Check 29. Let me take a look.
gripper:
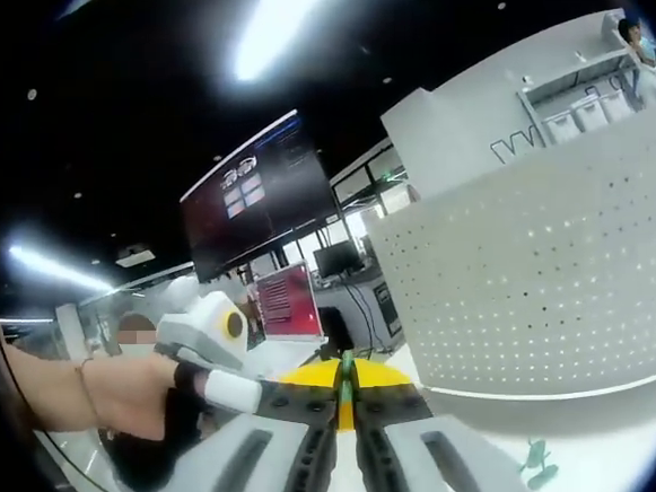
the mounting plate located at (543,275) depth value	20.3 cm
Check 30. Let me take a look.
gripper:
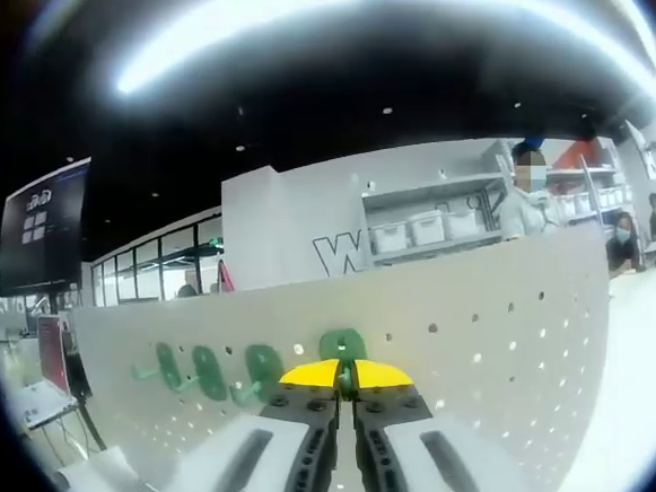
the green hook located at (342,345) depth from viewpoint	12.8 cm
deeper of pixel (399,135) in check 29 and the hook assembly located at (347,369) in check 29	pixel (399,135) in check 29
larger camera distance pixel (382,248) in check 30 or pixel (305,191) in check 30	pixel (305,191) in check 30
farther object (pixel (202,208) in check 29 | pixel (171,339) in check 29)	pixel (202,208) in check 29
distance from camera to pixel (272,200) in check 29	64.3 cm
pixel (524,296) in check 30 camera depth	10.6 cm
